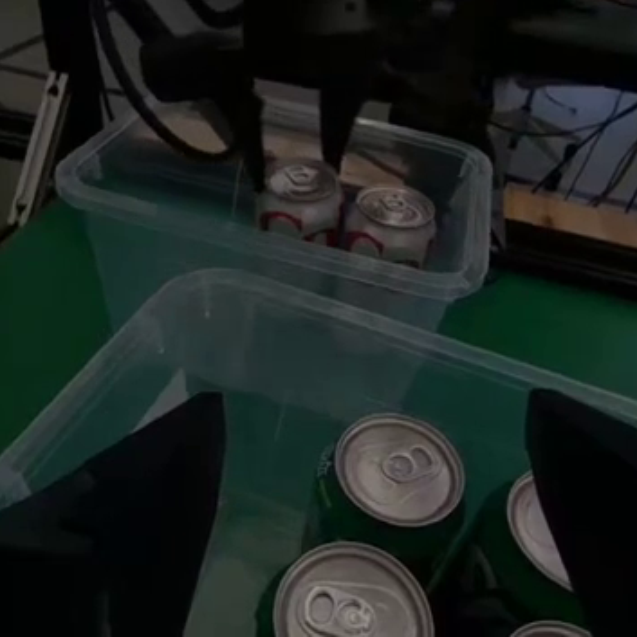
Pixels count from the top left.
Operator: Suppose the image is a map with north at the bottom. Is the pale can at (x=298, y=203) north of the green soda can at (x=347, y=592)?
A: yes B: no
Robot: B
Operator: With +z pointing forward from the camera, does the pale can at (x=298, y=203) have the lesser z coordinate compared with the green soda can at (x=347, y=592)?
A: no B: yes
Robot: A
